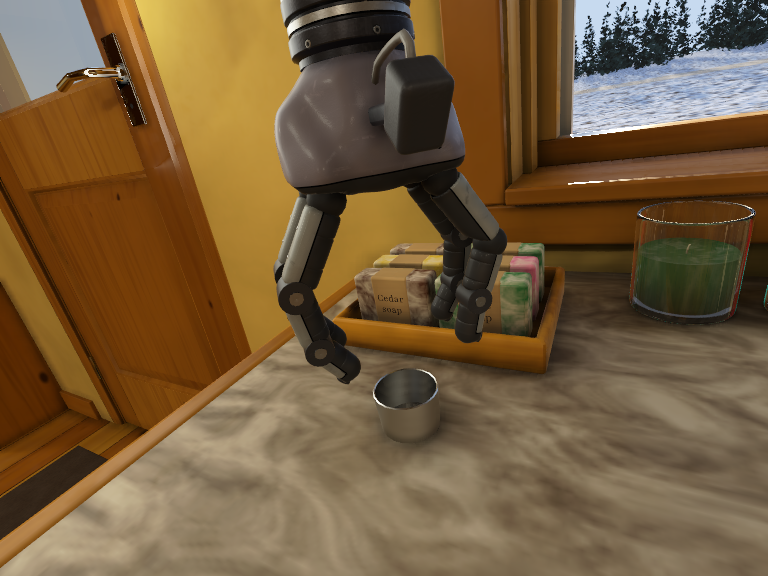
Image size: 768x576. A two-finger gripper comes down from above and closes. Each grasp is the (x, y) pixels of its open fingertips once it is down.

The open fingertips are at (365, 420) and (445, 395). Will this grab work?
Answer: Yes

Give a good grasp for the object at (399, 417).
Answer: [[363, 421], [456, 406]]

